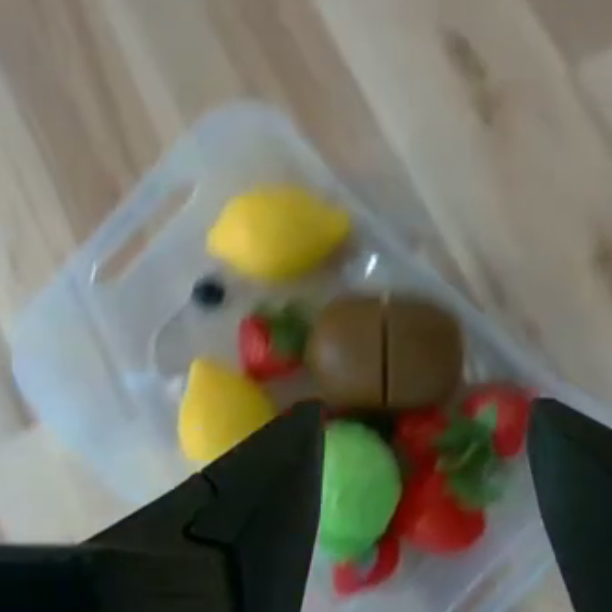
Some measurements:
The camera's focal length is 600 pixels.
Operator: What left-right shift would put the TCP in line with the brown kiwi at (x=383, y=350)?
Robot: left 11 millimeters
Operator: The brown kiwi at (x=383, y=350) — how far ahead of the fingertips along the approach axis?
Robot: 119 millimeters
